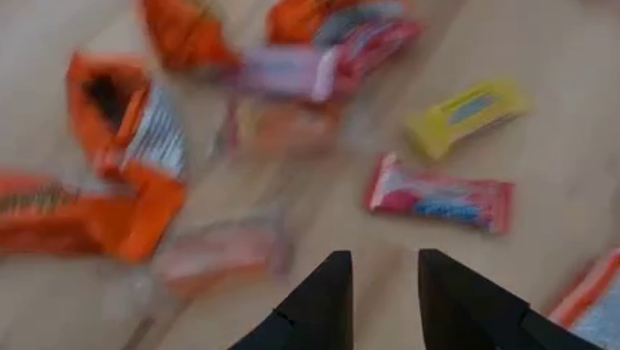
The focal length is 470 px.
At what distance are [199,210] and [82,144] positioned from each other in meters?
0.054

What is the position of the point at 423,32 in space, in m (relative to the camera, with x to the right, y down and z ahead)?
(0.059, -0.073, 0.239)

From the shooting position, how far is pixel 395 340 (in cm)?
17.6

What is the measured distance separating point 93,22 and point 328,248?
16.2 cm

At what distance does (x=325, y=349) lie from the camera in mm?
62

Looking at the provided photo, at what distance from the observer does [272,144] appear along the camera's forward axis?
202 mm

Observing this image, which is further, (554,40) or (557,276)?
(554,40)

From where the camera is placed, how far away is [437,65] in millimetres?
231

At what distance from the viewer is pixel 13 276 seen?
18.5 cm

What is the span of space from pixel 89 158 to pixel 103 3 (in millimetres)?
94

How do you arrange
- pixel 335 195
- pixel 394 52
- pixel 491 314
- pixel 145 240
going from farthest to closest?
pixel 394 52, pixel 335 195, pixel 145 240, pixel 491 314

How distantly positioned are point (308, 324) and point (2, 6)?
0.251 metres

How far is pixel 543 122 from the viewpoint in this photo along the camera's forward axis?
21.8 cm

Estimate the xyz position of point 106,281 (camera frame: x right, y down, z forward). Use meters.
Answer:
(-0.079, 0.042, 0.184)

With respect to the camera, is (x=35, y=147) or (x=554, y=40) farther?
(x=554, y=40)

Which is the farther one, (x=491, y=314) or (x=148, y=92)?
(x=148, y=92)

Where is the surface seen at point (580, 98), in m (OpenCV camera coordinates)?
(0.135, -0.038, 0.224)

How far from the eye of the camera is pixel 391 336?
0.177 metres

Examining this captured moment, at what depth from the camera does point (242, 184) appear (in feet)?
0.662

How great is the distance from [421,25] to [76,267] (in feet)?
0.643

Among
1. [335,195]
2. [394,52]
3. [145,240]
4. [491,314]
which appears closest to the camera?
[491,314]

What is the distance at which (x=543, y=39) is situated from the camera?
23.9 cm

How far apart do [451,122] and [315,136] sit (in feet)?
0.201
